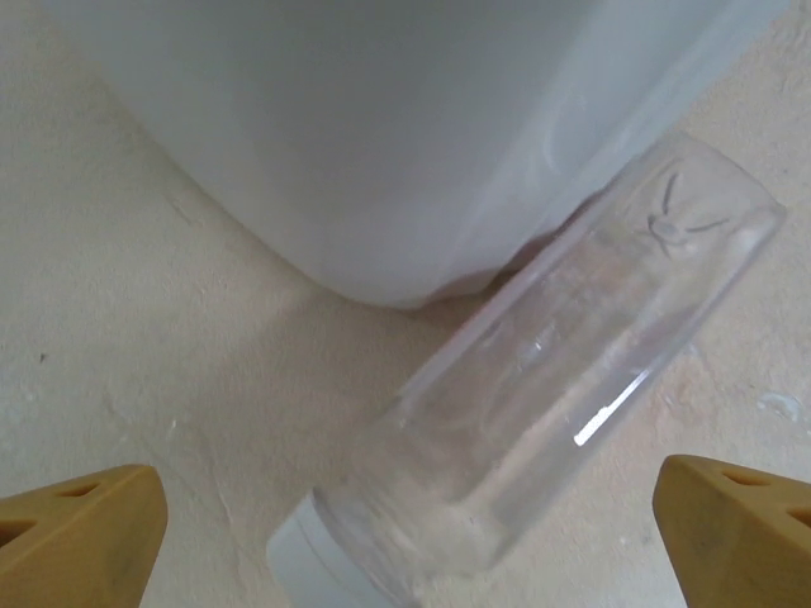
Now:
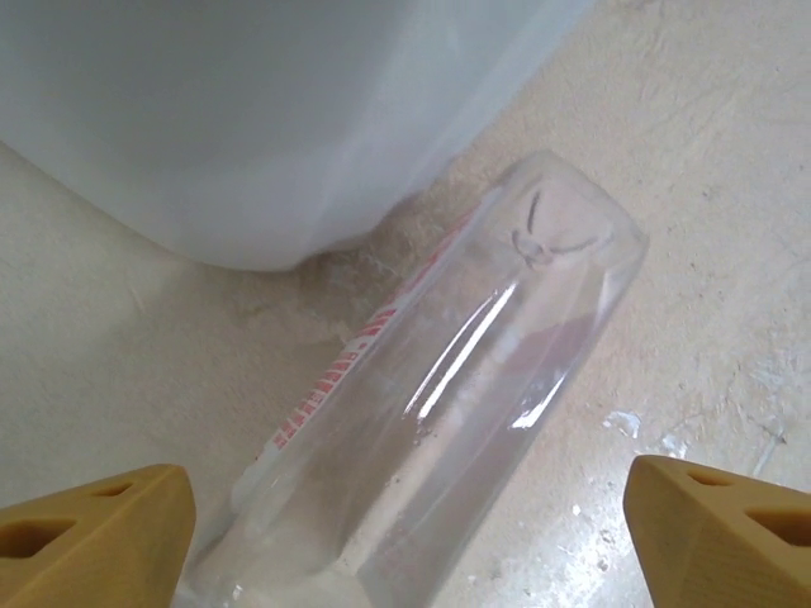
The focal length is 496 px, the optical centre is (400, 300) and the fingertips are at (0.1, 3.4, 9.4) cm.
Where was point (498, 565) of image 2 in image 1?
[650, 531]
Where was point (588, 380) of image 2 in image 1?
[737, 361]
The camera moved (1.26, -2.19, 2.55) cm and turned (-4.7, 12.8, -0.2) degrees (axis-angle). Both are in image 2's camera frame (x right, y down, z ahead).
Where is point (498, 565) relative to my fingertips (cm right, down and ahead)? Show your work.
In image 1: (650, 531)
Lens distortion: small
Without the rotation = (650, 531) rotated by (4.7, -12.8, 0.2) degrees = (517, 468)
Parallax in y = 468 − 565 = -97 px
Pixels from centre = 468 − 300 = 168 px
Depth = (focal length × move down − pixels from centre × move ahead) ÷ parallax = (496 × (-2.19) − 168 × 2.55) ÷ (-97) = (-1086.24 − 428.4) ÷ (-97) = -1514.64 ÷ (-97) = 15.6 cm
Right of the camera = (x − centre x) × depth ÷ focal length = (498 − 400) × 15.6 ÷ 496 = 3.1 cm
Down from the camera = (y − centre y) × depth ÷ focal length = (565 − 300) × 15.6 ÷ 496 = 8.3 cm
Offset = (right, down, depth) − fingertips = (3.1, 8.3, 15.6) − (0.1, 3.4, 9.4) = (3.0, 4.9, 6.2) cm
Would the fingertips close on that exact spot? no
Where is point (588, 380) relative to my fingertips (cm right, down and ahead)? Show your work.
In image 1: (737, 361)
Lens distortion: small
Without the rotation = (737, 361) rotated by (4.7, -12.8, 0.2) degrees = (593, 316)
Parallax in y = 316 − 380 = -64 px
Pixels from centre = 316 − 300 = 16 px
Depth = (focal length × move down − pixels from centre × move ahead) ÷ parallax = (496 × (-2.19) − 16 × 2.55) ÷ (-64) = (-1086.24 − 40.8) ÷ (-64) = -1127.04 ÷ (-64) = 17.6 cm
Right of the camera = (x − centre x) × depth ÷ focal length = (588 − 400) × 17.6 ÷ 496 = 6.7 cm
Down from the camera = (y − centre y) × depth ÷ focal length = (380 − 300) × 17.6 ÷ 496 = 2.8 cm
Offset = (right, down, depth) − fingertips = (6.7, 2.8, 17.6) − (0.1, 3.4, 9.4) = (6.6, -0.6, 8.2) cm
Would the fingertips close on that exact spot? no
